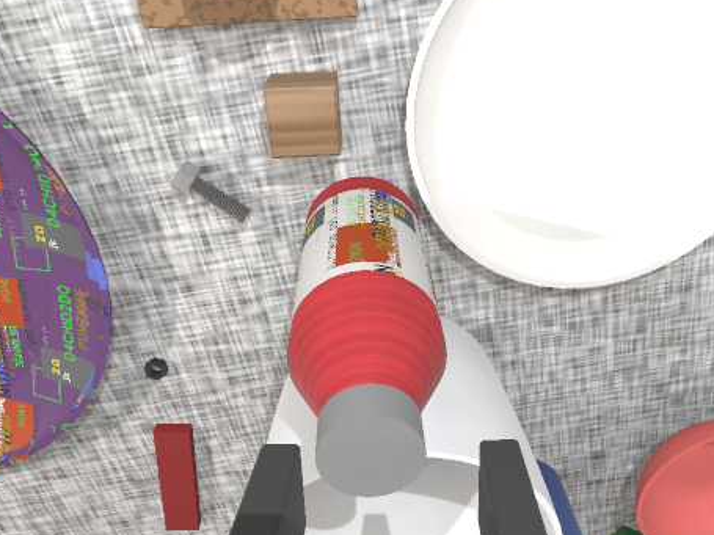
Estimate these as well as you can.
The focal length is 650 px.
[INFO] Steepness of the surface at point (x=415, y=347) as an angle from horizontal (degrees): 65°
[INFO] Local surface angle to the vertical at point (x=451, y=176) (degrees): 69°
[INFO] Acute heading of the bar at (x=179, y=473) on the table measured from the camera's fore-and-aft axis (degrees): 4°
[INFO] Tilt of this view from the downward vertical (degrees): 29°
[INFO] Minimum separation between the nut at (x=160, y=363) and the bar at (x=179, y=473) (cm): 3.3 centimeters
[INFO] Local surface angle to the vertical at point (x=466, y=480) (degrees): 6°
